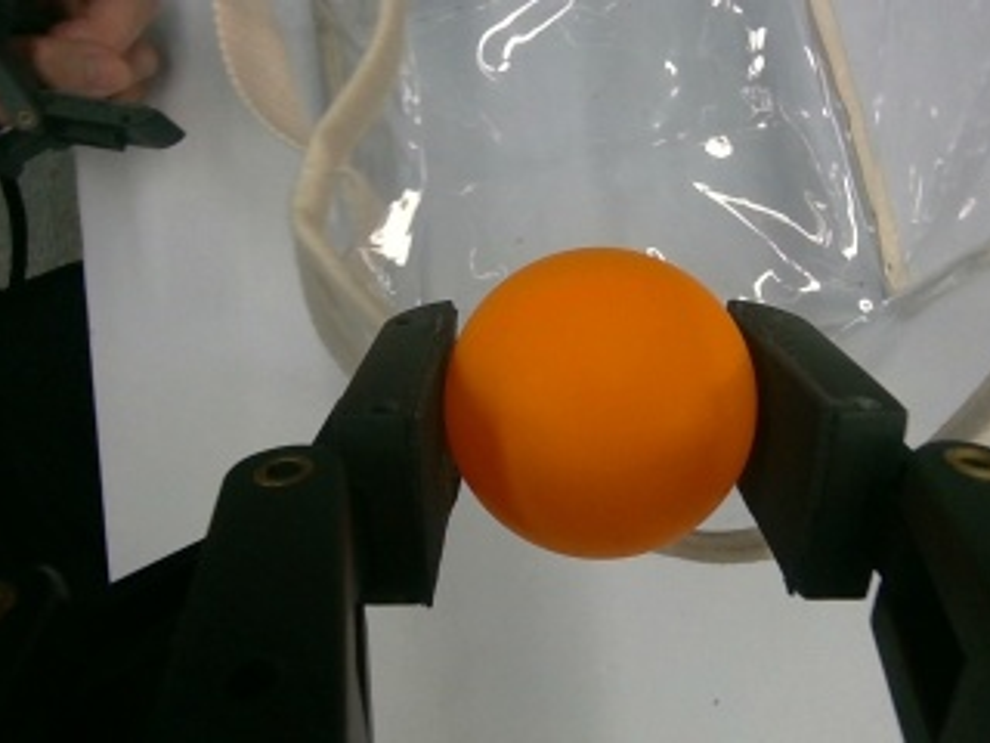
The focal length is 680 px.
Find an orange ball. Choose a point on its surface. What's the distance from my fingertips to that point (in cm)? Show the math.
Where the fingertips would meet: pixel (596, 410), depth ≈ 11.2 cm
Orange ball: pixel (601, 400), depth ≈ 8.6 cm
Ahead = object depth - fingertip depth = 8.6 - 11.2 = -2.6 cm
Right of the fingertips ≈ -0.1 cm
Down from the fingertips ≈ -0.3 cm
Total distance = √(ahead² + right² + down²) = √((-2.6)² + (-0.1)² + (-0.3)²) = 2.6 cm
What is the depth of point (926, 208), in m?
0.309
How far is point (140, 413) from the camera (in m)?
0.346
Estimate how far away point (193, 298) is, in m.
0.348
